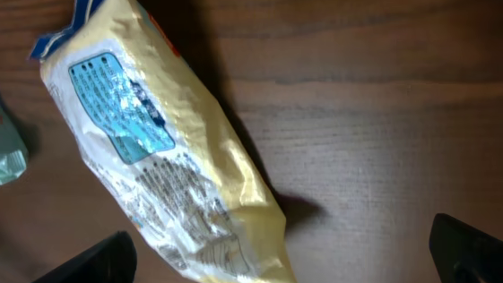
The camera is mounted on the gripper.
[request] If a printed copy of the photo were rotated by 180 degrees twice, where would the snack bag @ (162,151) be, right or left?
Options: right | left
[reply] left
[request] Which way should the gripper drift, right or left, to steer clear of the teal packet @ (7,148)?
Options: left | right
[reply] right
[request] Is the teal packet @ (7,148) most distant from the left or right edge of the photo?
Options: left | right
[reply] right
